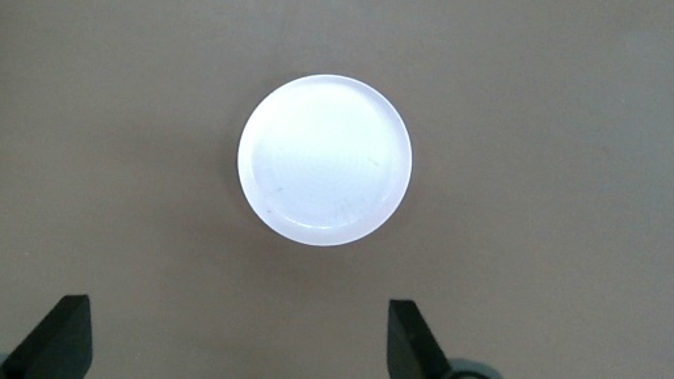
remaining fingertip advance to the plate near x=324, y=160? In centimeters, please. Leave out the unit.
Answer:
39.2
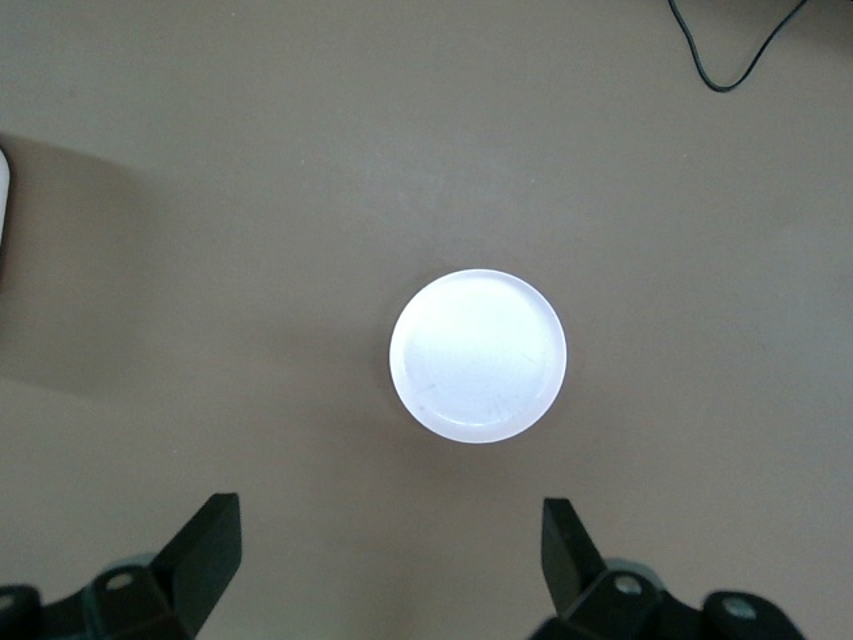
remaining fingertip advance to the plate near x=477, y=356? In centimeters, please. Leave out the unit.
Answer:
39.2
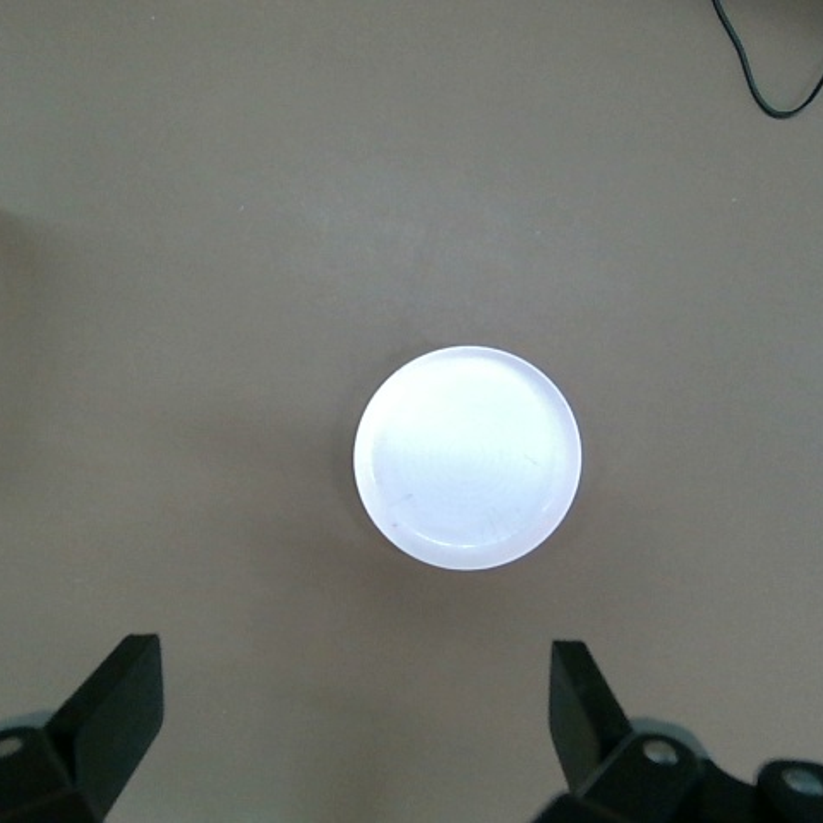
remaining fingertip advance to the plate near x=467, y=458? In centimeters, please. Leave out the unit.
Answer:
39.2
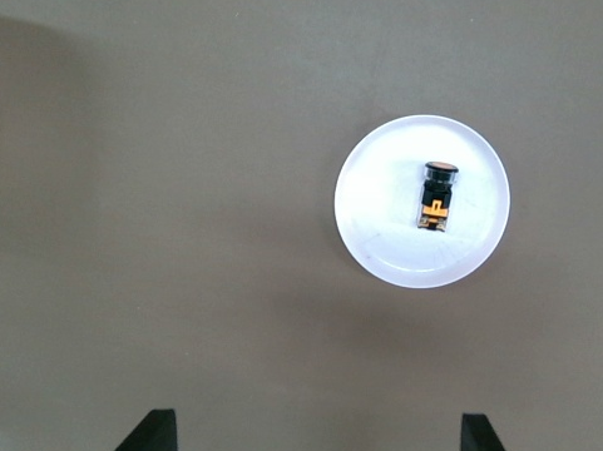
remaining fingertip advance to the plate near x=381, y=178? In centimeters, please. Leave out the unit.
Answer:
37.4
